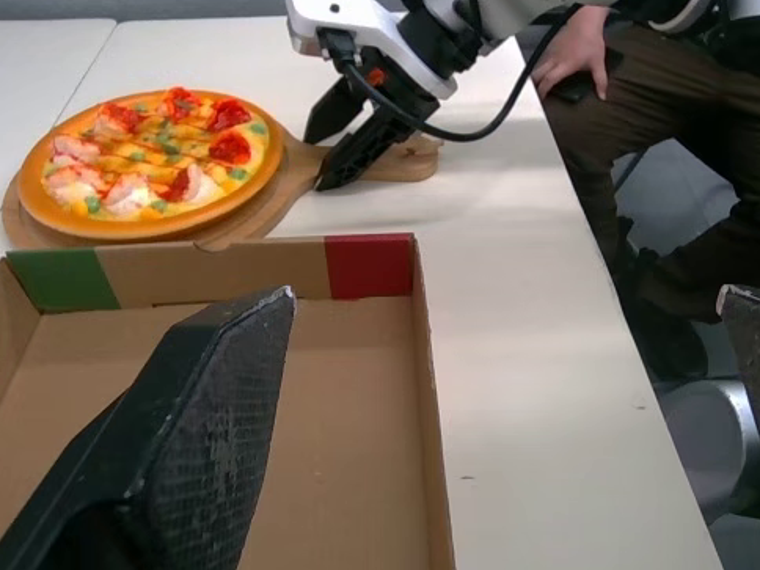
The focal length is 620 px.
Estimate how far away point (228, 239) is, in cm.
37.8
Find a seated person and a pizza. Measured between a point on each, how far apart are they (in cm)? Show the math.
Seated person: at (735, 135), depth ≈ 91.0 cm
Pizza: at (145, 162), depth ≈ 39.9 cm
Offset across the image ≈ 62.4 cm
Depth offset = 91.0 − 39.9 = 51.1 cm
Straight-line distance = √(offset across the image² + depth offset²) = √(62.4² + 51.1²) = 80.7 cm
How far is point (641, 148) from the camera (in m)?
0.954
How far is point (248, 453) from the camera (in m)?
0.079
